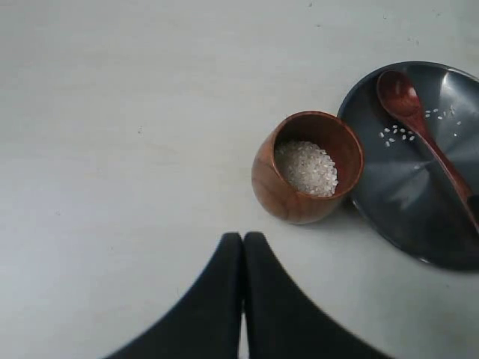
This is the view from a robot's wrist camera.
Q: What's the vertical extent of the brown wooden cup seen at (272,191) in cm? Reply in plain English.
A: It's 7.5 cm tall.
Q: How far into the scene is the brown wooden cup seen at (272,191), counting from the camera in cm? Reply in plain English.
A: Roughly 25.7 cm from the viewpoint.
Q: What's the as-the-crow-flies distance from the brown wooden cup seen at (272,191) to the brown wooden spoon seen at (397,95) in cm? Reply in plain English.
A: approx 19.2 cm
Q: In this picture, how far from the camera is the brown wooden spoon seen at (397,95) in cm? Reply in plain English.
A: That's 36.5 cm.
